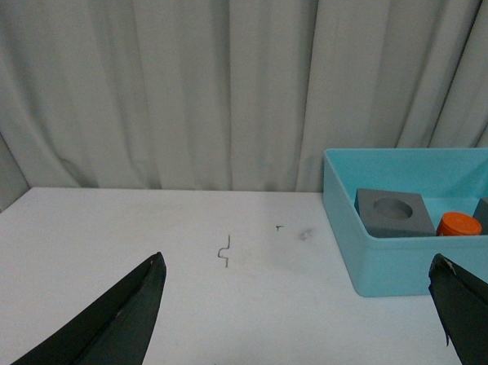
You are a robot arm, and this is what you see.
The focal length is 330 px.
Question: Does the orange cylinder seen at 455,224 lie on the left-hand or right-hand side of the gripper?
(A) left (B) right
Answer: B

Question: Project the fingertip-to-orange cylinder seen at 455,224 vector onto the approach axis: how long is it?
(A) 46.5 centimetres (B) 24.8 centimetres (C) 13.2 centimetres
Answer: B

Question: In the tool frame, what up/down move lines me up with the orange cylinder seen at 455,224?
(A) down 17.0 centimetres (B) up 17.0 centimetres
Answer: A

